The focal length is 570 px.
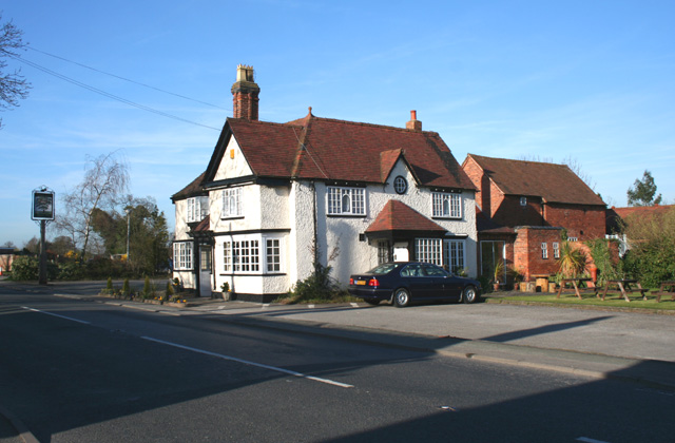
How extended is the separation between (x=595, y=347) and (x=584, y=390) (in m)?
4.13

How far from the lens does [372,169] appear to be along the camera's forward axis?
27266 mm

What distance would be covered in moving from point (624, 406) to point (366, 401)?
10.4ft

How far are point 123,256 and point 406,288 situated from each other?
40.3m

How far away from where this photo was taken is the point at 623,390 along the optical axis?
26.2ft

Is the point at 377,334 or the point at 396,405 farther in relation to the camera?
the point at 377,334

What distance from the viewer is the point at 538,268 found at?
30844mm

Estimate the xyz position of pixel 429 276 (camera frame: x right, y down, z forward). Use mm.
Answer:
(3564, 2138, 22172)

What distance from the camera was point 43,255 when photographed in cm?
4194

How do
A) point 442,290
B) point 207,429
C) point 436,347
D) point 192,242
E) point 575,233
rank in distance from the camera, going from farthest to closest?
1. point 575,233
2. point 192,242
3. point 442,290
4. point 436,347
5. point 207,429

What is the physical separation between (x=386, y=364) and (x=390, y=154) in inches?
737

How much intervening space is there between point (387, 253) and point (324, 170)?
194 inches

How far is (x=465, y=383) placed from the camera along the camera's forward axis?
27.5ft

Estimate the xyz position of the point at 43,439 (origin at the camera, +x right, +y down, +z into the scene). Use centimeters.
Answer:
(-302, 224, 590)

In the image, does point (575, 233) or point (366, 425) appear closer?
point (366, 425)

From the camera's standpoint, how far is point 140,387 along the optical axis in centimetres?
819

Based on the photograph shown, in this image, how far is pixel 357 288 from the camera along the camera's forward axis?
21.7 metres

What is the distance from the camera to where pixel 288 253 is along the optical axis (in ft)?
80.9

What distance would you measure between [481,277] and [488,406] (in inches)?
882

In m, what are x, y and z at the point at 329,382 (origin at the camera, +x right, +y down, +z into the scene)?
(-0.12, 2.35, 8.41)

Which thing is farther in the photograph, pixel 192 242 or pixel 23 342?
pixel 192 242

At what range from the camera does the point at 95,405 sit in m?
7.26

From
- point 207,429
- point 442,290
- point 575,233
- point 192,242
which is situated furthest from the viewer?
point 575,233
